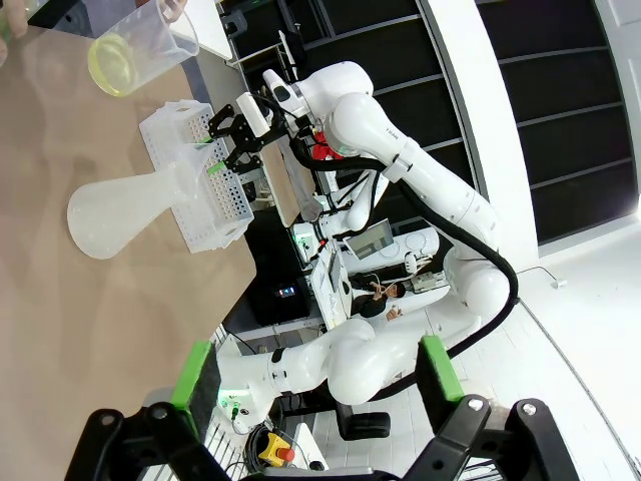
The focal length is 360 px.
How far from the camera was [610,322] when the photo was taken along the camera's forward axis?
9.006ft

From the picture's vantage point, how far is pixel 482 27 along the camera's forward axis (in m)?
3.752

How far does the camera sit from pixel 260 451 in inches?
35.27

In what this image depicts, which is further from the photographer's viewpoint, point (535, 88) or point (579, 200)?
point (579, 200)

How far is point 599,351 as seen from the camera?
251.3 centimetres

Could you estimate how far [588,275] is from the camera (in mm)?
3618

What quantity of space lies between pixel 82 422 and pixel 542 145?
531.6cm

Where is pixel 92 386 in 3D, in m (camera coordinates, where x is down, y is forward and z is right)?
(0.164, 0.349, -0.268)

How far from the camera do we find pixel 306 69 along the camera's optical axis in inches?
165.71

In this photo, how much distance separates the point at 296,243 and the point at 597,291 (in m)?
3.644

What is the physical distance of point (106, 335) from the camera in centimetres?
40.1

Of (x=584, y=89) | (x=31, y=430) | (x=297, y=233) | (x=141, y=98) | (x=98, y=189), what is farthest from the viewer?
(x=584, y=89)

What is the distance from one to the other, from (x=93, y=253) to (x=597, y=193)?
5911 millimetres

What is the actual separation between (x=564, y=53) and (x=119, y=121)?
552.1cm

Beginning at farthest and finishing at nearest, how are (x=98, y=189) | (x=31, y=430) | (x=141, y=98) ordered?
(x=141, y=98) → (x=98, y=189) → (x=31, y=430)

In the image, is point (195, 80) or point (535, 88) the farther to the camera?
point (535, 88)

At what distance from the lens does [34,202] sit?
332 mm

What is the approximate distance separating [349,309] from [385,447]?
1.117 m

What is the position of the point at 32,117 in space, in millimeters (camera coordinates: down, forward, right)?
(-167, 338, -367)

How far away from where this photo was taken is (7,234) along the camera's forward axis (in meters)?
0.285

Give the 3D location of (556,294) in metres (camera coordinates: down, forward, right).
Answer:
(0.545, 3.602, 2.791)

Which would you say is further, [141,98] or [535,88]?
[535,88]

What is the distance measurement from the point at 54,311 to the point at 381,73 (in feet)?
15.816
